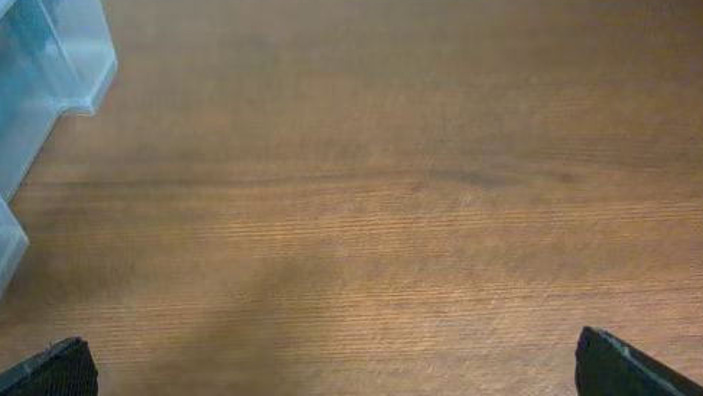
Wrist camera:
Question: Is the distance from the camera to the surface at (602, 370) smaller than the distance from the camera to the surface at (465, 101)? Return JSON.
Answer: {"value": true}

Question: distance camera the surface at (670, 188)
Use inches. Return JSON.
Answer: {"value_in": 11.4}

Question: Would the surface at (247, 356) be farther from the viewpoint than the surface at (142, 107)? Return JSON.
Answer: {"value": false}

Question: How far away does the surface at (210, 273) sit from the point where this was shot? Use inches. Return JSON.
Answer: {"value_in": 9.6}

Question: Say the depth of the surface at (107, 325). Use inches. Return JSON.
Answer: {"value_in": 8.7}

